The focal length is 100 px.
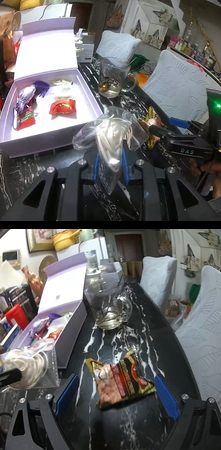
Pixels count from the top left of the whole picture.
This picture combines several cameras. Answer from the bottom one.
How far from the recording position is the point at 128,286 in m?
0.550

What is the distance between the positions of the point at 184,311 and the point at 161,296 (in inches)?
40.50

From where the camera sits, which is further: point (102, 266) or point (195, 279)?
point (195, 279)

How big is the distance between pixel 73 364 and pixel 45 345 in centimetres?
9.4

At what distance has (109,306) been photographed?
22.4 centimetres

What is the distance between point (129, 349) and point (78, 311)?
0.188 meters

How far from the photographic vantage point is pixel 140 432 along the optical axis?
9.8cm

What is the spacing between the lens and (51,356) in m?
0.122

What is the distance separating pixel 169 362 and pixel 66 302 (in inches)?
14.25

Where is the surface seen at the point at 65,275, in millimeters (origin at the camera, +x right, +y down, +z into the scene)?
(-200, -279, 367)

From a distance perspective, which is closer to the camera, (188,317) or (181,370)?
(181,370)

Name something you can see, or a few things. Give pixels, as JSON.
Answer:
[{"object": "glass mug", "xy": [109, 307]}]

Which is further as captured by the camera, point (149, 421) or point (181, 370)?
point (181, 370)

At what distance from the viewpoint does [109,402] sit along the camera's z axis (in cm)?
11.9

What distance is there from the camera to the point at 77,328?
27.7 centimetres

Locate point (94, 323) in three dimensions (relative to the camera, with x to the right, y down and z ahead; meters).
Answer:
(-0.050, -0.049, 0.313)

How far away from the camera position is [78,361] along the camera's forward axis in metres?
0.216

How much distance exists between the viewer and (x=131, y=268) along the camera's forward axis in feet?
2.869
